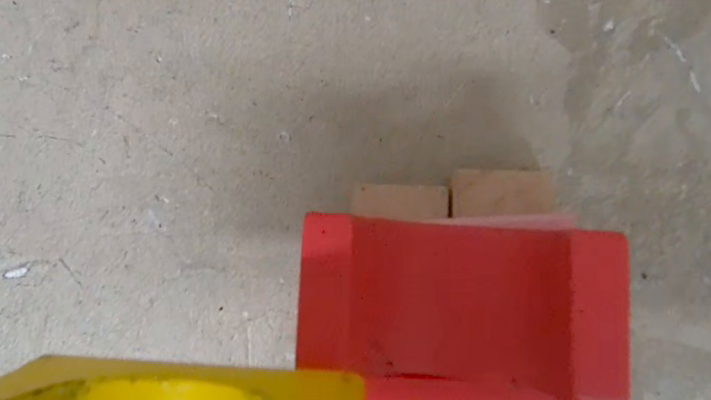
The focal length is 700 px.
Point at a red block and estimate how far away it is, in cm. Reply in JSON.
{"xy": [497, 306], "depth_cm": 13.9}
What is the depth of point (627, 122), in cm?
18.6
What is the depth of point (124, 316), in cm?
19.8
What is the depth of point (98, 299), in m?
0.200
